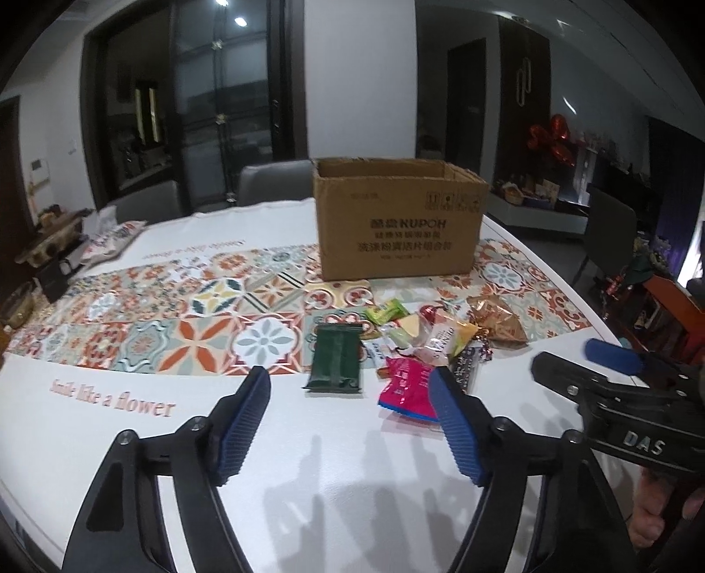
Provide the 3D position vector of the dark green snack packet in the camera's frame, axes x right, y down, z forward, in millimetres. [-13, 55, 266]
